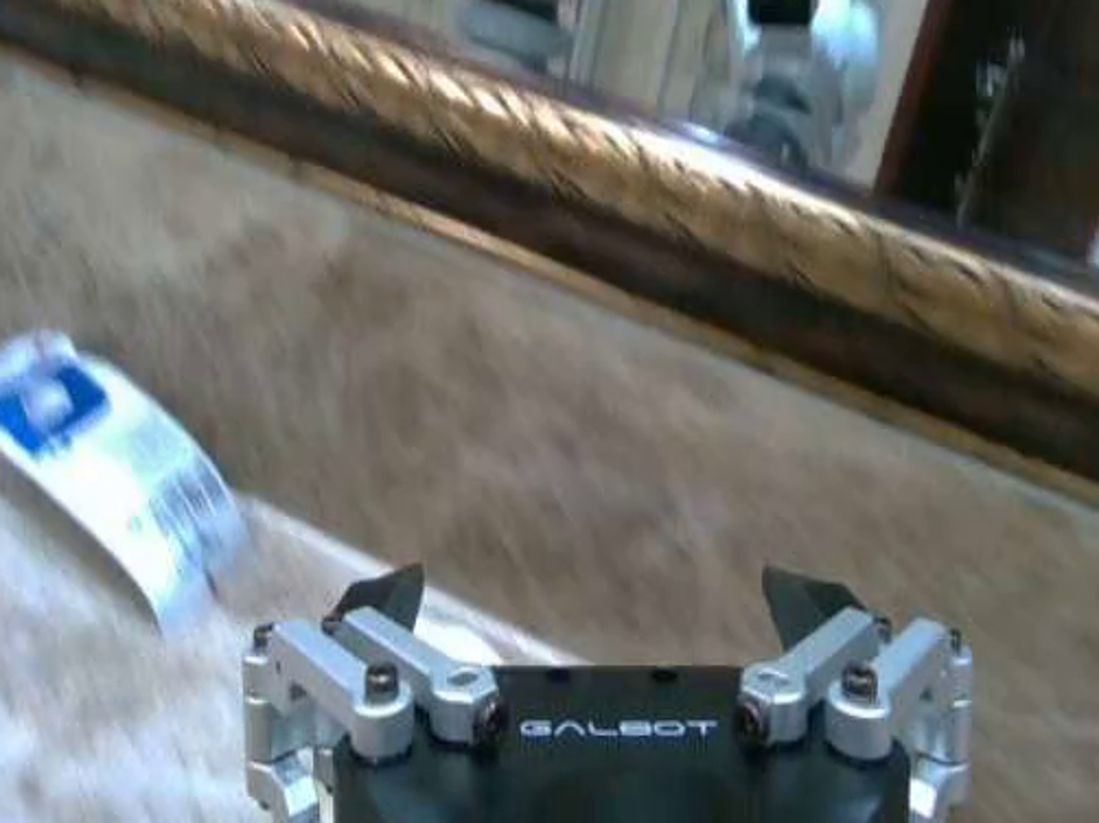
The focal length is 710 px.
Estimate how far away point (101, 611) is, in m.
0.280
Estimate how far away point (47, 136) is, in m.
0.316
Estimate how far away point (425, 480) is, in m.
0.310
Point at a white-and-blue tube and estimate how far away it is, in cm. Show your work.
Position in the image: (106, 460)
Edges: (5, 346), (217, 576)
Size in pixels = √((217 − 5)² + (576 − 346)²) = 313 px
Physical size ≈ 13.2 cm
Depth = focal length × physical size / size in pixels = 710 × 13.2 / 313 = 29.9 cm
